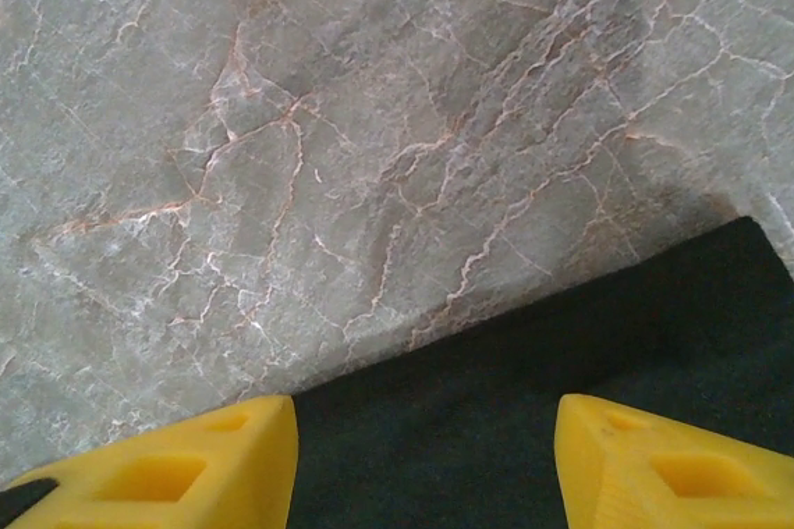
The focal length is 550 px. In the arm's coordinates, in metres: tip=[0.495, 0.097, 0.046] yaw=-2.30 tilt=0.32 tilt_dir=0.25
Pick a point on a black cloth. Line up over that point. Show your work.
Black cloth: pixel (428, 443)
Spot straight below the gripper: (453, 354)
Error right in the image: about -0.006 m
Error up in the image: about -0.022 m
Image right, in the arm's axes = (cos(yaw), sin(yaw)) = (cos(-2.30), sin(-2.30)) = (-0.666, -0.746)
Image up, in the arm's axes = (-sin(yaw), cos(yaw)) = (0.746, -0.666)
Move = error right * image right + error up * image up = -0.006 * (-0.666, -0.746) + (-0.022) * (0.746, -0.666) = (-0.012, 0.019) m
Target = tip + move = (0.495, 0.097) + (-0.012, 0.019) = (0.483, 0.116) m
Length of the move = sqrt((-0.012)^2 + 0.019^2) = 0.022 m
Lined up to begin with (within 0.02 m)? 0.022 >= 0.02, so no
